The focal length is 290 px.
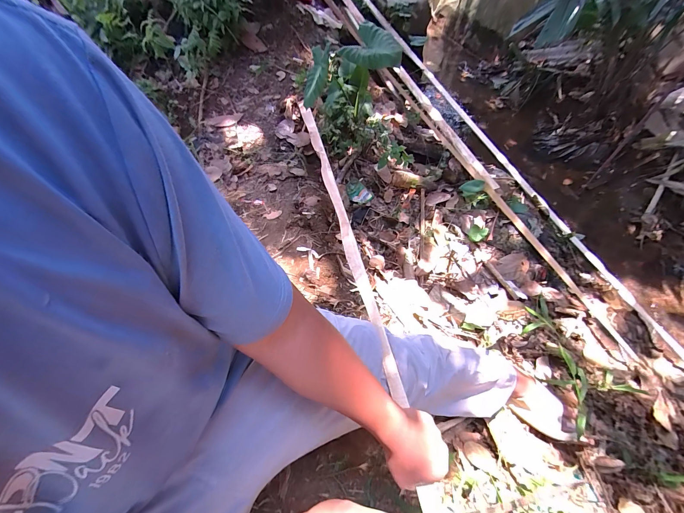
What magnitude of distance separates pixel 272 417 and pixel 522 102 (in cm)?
231.5

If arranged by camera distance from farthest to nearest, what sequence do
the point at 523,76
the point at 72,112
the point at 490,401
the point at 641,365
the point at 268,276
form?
the point at 523,76
the point at 641,365
the point at 490,401
the point at 268,276
the point at 72,112

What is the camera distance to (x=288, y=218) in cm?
104.7

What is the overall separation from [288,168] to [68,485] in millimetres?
1082

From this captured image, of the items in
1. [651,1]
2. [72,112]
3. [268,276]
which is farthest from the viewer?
[651,1]

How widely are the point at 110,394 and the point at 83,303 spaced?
7.7 centimetres

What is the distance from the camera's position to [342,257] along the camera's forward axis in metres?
1.04

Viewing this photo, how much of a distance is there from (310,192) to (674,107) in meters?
1.85

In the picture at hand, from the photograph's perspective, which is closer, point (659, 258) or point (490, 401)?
point (490, 401)

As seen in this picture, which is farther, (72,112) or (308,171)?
(308,171)

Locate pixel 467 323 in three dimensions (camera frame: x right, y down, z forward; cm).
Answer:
(42.1, 22.6, 97.4)

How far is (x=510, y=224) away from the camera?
45.70 inches

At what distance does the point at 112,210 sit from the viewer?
166 mm

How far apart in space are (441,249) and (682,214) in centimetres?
131.7

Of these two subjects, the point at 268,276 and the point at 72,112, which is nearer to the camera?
the point at 72,112

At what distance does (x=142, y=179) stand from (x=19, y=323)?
0.314 feet

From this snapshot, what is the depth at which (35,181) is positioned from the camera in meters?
0.14

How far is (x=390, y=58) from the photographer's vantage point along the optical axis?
100.2 centimetres

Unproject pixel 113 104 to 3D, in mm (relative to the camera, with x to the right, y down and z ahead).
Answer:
(-127, -84, 161)

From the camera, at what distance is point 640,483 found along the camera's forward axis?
77.6cm

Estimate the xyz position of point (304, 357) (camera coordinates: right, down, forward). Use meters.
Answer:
(-0.044, 0.119, 0.343)

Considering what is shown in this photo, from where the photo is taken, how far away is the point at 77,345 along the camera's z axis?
171 mm

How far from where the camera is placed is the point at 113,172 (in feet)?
0.53
